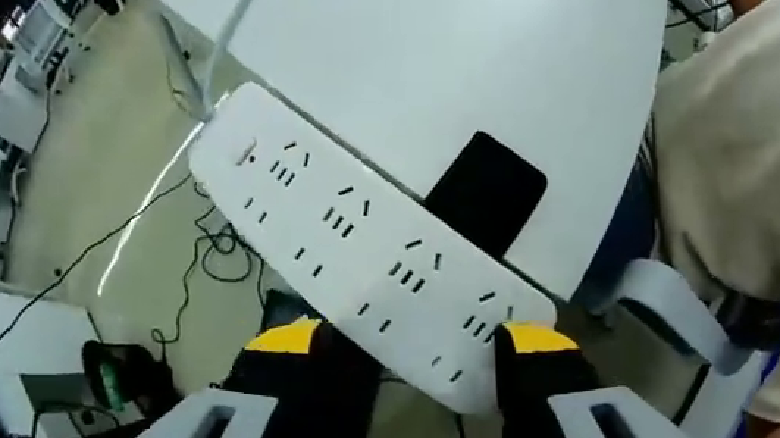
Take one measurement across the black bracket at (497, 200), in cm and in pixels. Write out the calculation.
Physical size ≈ 5.0 cm
Endpoints: (450, 166), (526, 221)
Size in pixels = √((526 - 450)² + (221 - 166)²) = 94 px
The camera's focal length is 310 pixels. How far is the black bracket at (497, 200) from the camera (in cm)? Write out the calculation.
Distance from the camera = focal length · physical size / size in pixels = 310 · 5.0 / 94 = 16.5 cm
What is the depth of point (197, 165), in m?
0.160
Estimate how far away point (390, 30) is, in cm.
19.7
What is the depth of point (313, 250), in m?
0.142
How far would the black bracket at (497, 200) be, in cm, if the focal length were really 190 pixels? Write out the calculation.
Distance from the camera = focal length · physical size / size in pixels = 190 · 5.0 / 94 = 10.1 cm
